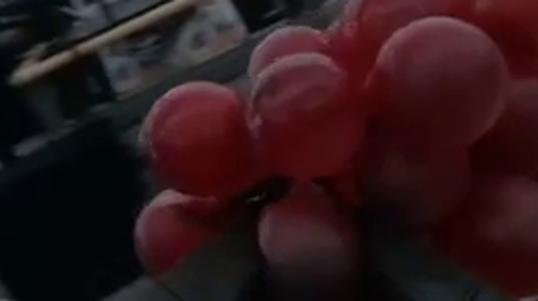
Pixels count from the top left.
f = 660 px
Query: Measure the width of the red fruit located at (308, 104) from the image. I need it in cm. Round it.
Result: 2
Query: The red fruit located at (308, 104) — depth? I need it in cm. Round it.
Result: 10
